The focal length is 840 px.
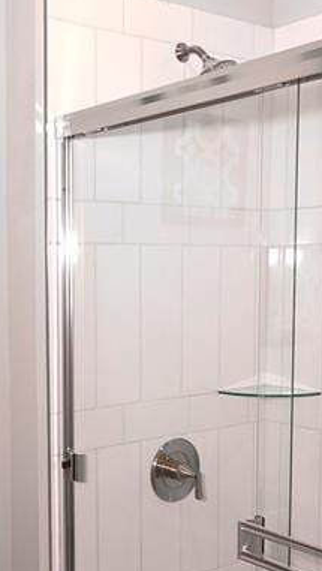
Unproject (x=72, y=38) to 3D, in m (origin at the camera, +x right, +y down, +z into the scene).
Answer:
(-0.21, -0.57, 1.99)

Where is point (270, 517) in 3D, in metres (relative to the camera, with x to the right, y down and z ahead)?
(0.21, 0.45, 1.60)

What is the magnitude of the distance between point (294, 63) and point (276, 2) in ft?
3.67

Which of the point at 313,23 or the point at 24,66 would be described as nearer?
the point at 24,66

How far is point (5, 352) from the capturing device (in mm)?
2052

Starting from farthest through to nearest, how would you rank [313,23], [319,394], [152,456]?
[313,23], [152,456], [319,394]

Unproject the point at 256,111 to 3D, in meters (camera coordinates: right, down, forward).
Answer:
(0.18, -0.32, 1.60)

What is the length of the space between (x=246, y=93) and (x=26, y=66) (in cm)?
63

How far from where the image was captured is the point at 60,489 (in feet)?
6.50

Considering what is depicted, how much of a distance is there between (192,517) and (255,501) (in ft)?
0.74

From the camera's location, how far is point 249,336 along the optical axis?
1.65 metres

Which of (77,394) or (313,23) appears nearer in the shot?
(77,394)

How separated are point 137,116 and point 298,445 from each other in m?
0.77

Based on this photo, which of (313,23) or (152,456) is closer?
(152,456)

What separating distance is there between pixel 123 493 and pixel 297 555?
1.55 feet

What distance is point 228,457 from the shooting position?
1.72m

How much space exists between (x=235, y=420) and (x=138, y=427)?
0.91 ft

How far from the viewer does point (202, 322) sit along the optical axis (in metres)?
1.76

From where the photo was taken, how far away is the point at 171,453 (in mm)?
1840

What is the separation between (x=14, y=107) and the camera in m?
2.03

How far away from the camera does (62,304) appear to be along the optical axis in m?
1.99

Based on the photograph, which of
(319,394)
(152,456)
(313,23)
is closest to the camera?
(319,394)

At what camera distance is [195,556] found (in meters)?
1.79
